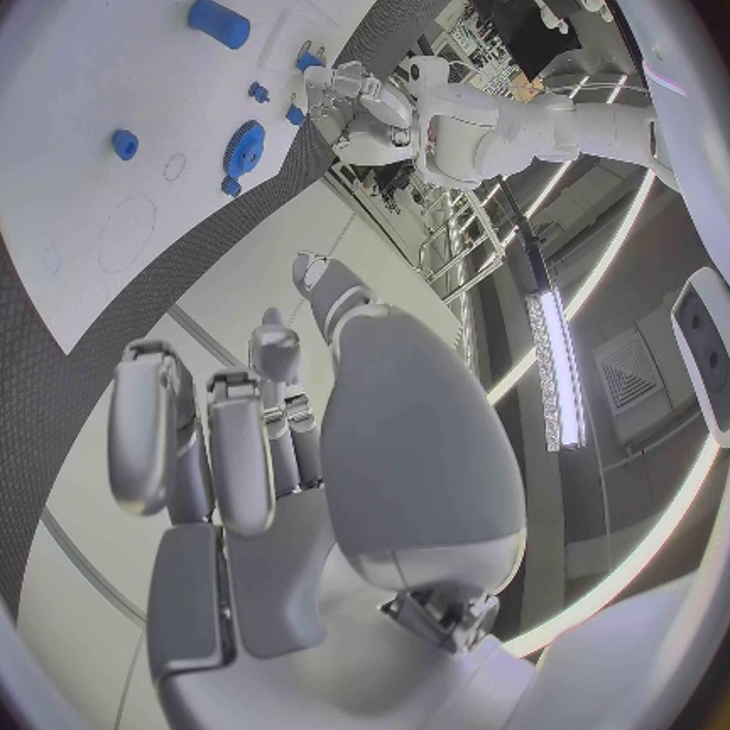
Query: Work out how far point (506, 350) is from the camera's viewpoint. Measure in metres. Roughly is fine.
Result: It's 2.37 metres away.
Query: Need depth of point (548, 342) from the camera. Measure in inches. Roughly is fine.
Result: 22 inches or so.
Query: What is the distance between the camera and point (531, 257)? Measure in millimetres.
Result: 608 millimetres from the camera.
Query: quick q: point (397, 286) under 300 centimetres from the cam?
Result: yes
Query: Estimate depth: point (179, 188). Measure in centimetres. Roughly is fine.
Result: The depth is 15 centimetres.
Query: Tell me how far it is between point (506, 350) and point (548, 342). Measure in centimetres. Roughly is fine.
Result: Estimated: 211 centimetres.
